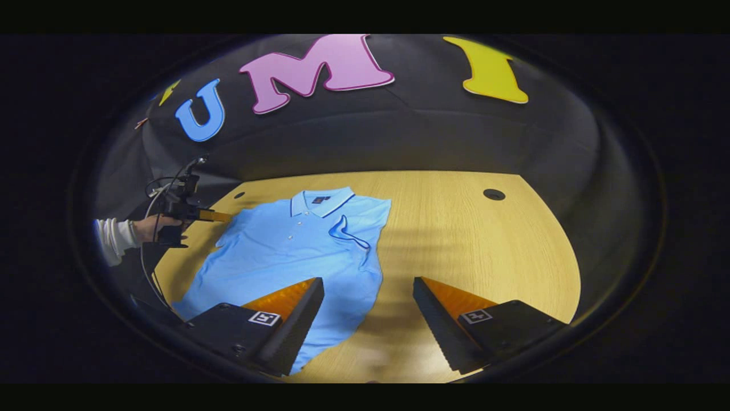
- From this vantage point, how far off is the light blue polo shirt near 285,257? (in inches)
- 11.9 inches.
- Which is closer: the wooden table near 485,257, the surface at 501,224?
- The wooden table near 485,257.
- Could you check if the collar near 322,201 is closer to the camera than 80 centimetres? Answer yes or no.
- Yes.
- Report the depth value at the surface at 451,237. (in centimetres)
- 28.9 centimetres.
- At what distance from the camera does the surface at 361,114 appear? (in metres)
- 0.354 metres.
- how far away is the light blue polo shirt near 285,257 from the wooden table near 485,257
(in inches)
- 14.6 inches.
